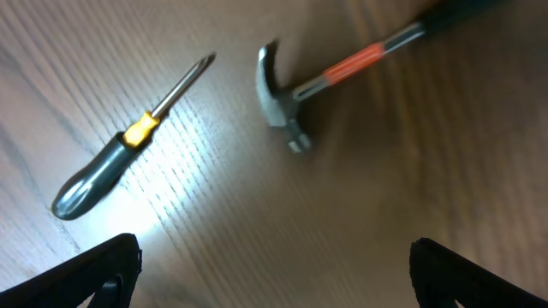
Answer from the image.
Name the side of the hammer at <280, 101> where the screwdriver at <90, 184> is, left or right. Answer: Left
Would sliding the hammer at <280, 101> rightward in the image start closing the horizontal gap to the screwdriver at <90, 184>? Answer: No
